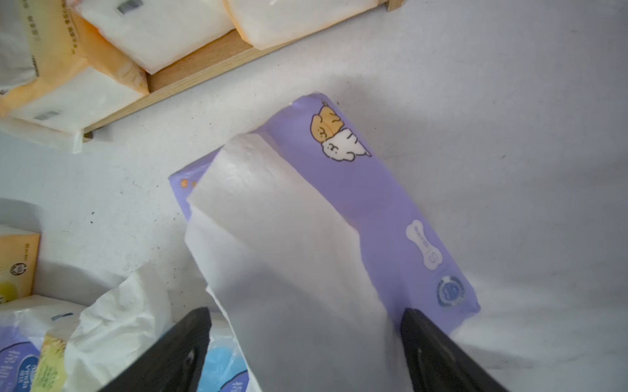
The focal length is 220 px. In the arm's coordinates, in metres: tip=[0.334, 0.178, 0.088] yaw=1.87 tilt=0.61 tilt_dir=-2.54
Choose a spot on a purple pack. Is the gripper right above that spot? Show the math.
Purple pack: pixel (417, 278)
Going straight down, the gripper lands at: (328, 280)
Offset right in the image ≈ 0.044 m
Offset up in the image ≈ 0.019 m
Image right, in the arm's axes = (cos(yaw), sin(yaw)) = (cos(1.87), sin(1.87)) = (-0.295, 0.956)
Image up, in the arm's axes = (-sin(yaw), cos(yaw)) = (-0.956, -0.295)
Move = offset right × image right + offset up × image up = 0.044 × (-0.295, 0.956) + 0.019 × (-0.956, -0.295) = (-0.031, 0.036) m
Target = tip + move = (0.334, 0.178) + (-0.031, 0.036) = (0.303, 0.214) m
Length of the move = √((-0.031)² + 0.036²) = 0.048 m
Lined up (within 0.02 m)? 0.048 ≥ 0.02, so no
